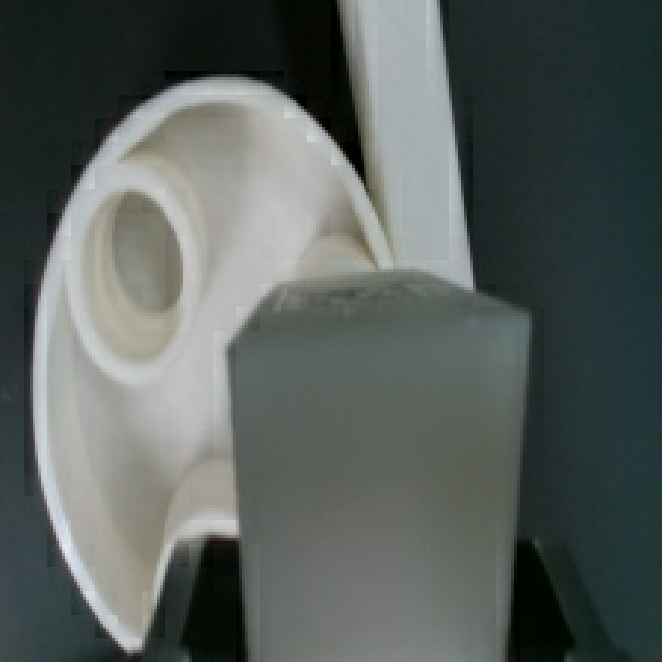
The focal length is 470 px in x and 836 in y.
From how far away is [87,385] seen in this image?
5.46 inches

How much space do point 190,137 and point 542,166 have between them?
0.112 meters

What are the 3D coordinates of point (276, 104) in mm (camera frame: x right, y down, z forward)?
(-14, -30, 113)

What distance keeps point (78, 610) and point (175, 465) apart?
50 millimetres

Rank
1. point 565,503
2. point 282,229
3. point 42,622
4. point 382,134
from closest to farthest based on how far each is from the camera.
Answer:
point 382,134
point 282,229
point 42,622
point 565,503

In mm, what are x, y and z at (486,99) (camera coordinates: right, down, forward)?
(48, -41, 150)

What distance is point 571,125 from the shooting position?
0.156m

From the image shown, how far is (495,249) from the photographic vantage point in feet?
0.522

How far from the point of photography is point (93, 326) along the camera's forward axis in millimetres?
123

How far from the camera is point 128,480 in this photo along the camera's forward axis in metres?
0.145

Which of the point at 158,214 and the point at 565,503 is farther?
the point at 565,503

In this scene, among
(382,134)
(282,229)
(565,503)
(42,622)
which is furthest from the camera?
(565,503)

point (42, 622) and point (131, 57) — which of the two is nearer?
point (131, 57)

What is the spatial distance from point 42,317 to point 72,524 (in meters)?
0.035

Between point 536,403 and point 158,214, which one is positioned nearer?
point 158,214

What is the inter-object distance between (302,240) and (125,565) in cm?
8.0

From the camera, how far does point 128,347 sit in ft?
0.420

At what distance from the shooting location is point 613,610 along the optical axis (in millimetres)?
192

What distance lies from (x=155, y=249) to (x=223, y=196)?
0.022m

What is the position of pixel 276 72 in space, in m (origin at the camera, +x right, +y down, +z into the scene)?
(-0.018, -0.043, 0.140)

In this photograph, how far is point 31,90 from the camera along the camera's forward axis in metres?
0.132

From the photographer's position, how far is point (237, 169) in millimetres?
134

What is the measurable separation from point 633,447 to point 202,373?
0.161m
